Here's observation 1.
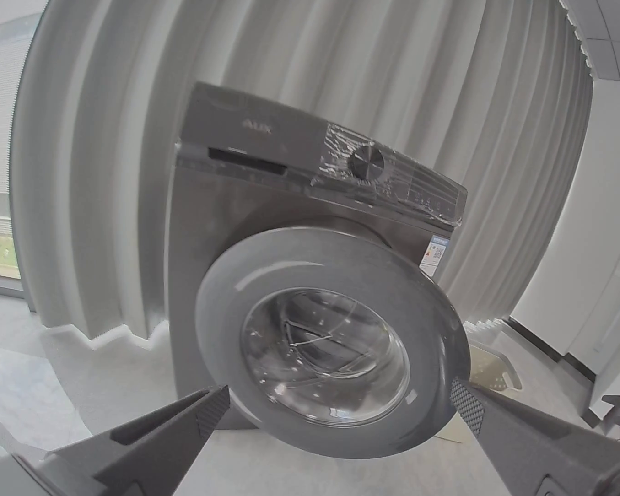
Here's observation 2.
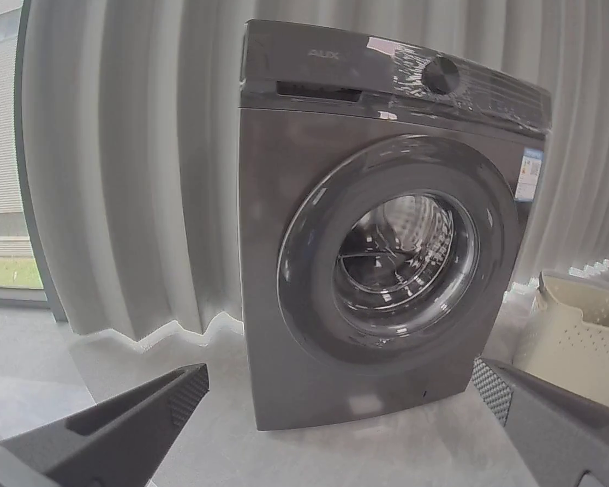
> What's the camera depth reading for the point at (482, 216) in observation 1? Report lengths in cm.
Approximately 114.1 cm
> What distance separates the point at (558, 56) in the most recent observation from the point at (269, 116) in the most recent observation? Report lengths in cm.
Approximately 133.5 cm
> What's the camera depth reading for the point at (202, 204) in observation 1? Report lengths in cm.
Approximately 35.1 cm
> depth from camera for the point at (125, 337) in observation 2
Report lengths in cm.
Approximately 90.0 cm
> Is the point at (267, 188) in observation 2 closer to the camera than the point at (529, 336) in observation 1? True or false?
True
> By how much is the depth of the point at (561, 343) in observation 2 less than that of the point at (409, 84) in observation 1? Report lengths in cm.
18.2 cm
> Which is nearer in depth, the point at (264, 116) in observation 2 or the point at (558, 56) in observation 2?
The point at (264, 116) in observation 2
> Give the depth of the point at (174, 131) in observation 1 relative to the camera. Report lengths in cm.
Approximately 65.0 cm
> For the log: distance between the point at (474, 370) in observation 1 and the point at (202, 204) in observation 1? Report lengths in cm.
Approximately 114.0 cm
